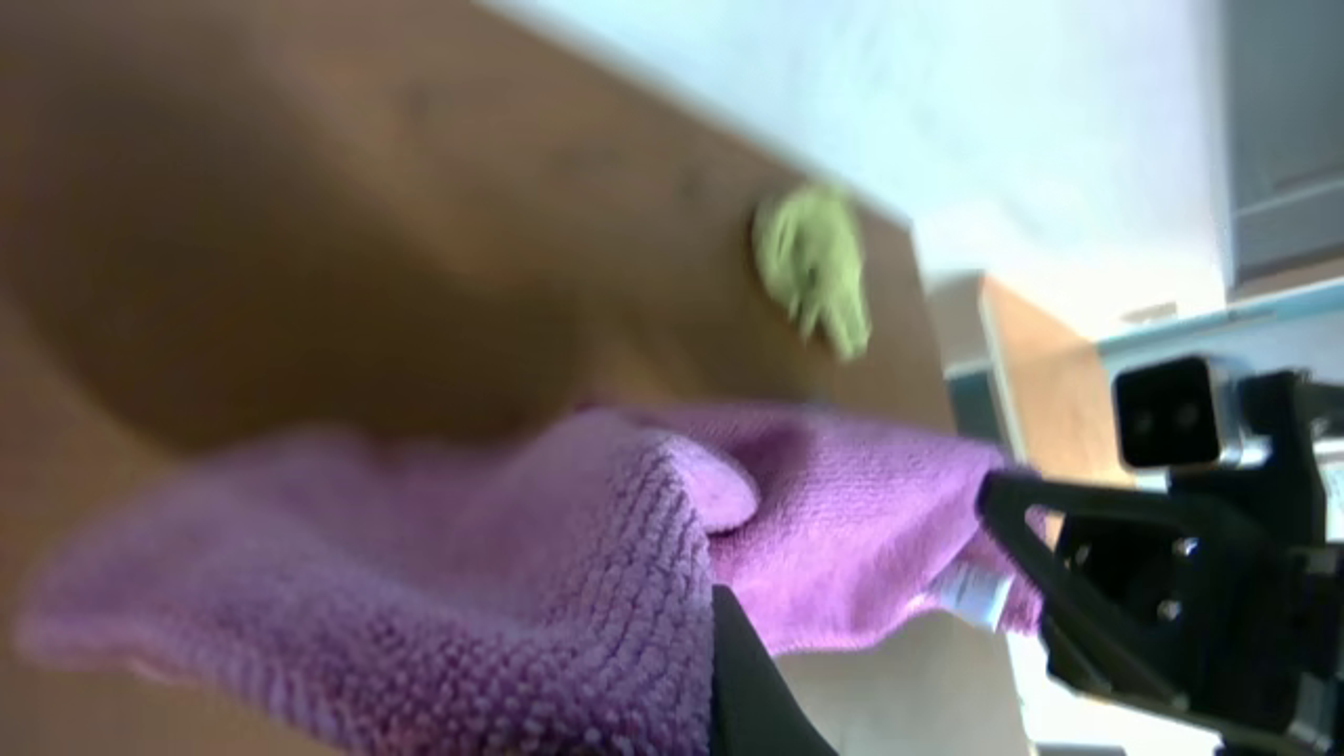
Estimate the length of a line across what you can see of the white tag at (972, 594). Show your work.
Actual size ≈ 2.3 cm
Edge pixels: (933, 583), (1004, 604)
Size in the image = √((1004 - 933)² + (604 - 583)²) = 74 px
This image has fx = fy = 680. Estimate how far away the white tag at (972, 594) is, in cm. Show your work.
Depth = focal length × actual size / size in the image = 680 × 2.3 / 74 = 21.1 cm
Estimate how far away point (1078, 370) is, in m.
1.850
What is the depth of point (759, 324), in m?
0.593
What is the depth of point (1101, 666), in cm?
19.9
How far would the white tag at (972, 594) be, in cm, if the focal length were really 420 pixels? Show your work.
Depth = focal length × actual size / size in the image = 420 × 2.3 / 74 = 13.1 cm
